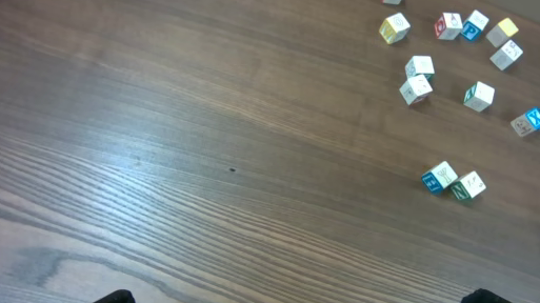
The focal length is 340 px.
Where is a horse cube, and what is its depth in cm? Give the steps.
Position in the image: (447, 24)
Endpoints: (435, 26), (462, 26)
Size in the image = 462 − 435 = 27 px
True size ≈ 4.2 cm
Depth = focal length × true size ÷ size in the image = 340 × 4.2 ÷ 27 = 52.9 cm
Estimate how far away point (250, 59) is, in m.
0.494
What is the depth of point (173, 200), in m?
0.420
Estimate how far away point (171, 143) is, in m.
0.439
